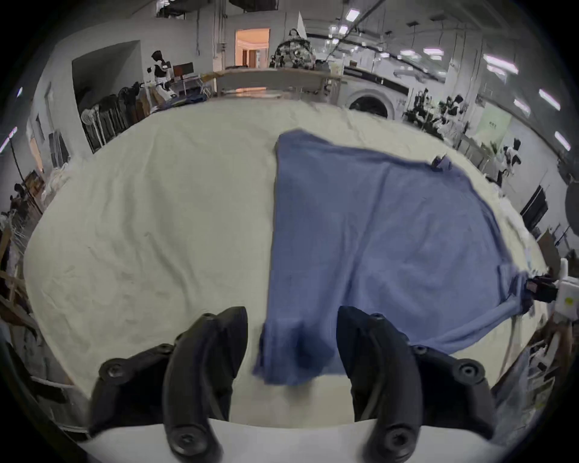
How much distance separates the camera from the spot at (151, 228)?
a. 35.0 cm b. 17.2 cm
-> b
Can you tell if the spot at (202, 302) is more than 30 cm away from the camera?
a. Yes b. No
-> b
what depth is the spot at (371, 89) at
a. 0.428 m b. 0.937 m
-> b
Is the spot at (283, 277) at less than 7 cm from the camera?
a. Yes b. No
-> b
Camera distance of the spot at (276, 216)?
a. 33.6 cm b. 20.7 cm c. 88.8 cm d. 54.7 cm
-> b
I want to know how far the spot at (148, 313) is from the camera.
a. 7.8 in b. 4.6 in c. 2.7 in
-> b
